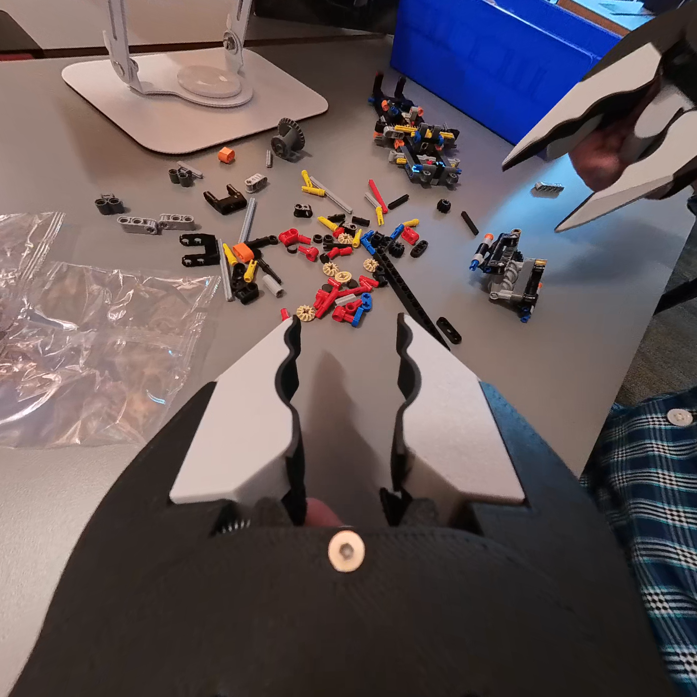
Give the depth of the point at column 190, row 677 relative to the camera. Approx. 37 millimetres
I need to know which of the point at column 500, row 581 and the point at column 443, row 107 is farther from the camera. The point at column 443, row 107
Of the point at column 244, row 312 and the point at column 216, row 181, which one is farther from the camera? The point at column 216, row 181
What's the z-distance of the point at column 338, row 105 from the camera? Approx. 365 millimetres
